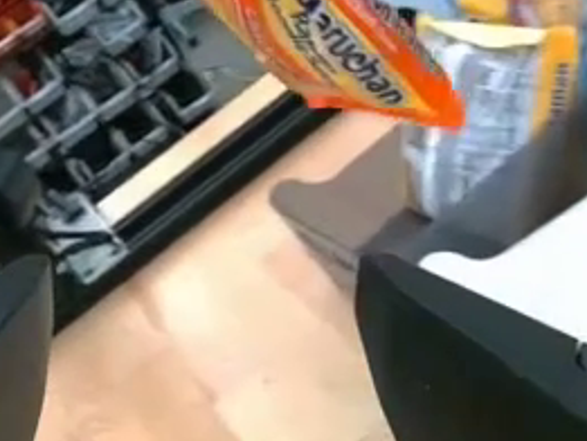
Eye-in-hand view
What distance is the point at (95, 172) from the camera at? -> 222.5 centimetres
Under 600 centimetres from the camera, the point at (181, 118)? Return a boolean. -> true
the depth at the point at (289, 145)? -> 71.0 centimetres
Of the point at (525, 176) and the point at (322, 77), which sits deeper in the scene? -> the point at (525, 176)
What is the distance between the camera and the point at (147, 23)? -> 219.5 centimetres
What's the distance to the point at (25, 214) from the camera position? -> 60.7 centimetres
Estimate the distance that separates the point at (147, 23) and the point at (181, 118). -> 31.6 centimetres
